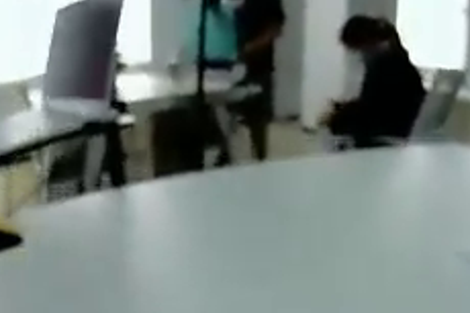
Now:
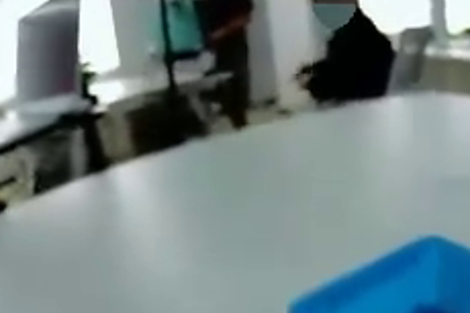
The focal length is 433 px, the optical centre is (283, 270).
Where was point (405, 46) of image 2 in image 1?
[437, 85]
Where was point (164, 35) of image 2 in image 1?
[199, 40]
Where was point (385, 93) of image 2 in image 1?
[409, 136]
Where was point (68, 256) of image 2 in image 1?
[77, 283]
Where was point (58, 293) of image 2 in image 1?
out of view
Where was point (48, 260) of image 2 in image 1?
[56, 283]
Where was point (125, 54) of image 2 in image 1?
[158, 48]
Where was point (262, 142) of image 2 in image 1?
[282, 178]
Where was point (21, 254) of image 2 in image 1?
[29, 269]
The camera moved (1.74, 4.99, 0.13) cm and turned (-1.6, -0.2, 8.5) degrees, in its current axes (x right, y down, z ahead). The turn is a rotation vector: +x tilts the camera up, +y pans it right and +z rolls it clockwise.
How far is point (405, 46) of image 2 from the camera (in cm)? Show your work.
Match in image 1: (437, 85)
Lens distortion: too large to triangulate
Depth ≈ 161.6 cm
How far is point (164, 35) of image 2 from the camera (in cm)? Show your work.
Match in image 1: (199, 40)
Lens distortion: too large to triangulate
Depth ≈ 153.6 cm
